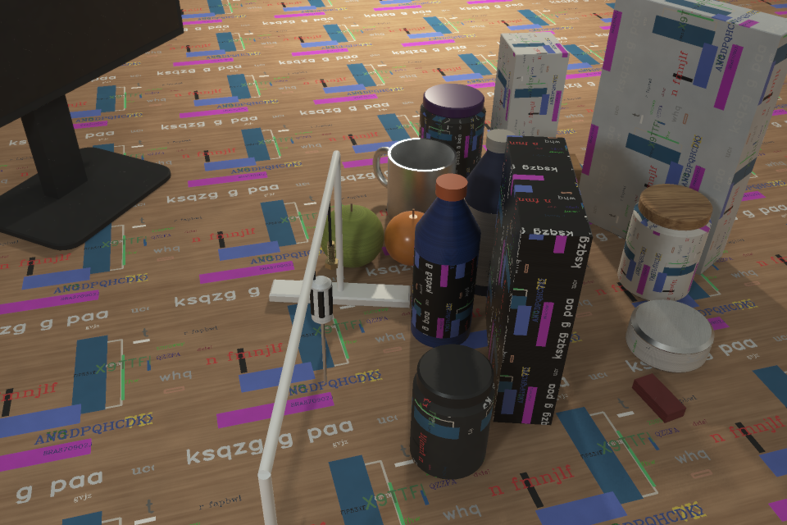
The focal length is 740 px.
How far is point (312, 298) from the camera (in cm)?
61.0
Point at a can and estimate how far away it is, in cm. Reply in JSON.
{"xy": [669, 335], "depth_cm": 76.0}
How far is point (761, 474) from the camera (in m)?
0.666
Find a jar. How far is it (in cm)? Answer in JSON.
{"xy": [665, 242], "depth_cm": 80.4}
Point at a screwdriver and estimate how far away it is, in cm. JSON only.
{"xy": [322, 309], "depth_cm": 61.4}
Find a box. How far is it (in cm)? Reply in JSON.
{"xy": [534, 277], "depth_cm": 60.1}
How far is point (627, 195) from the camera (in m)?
0.929
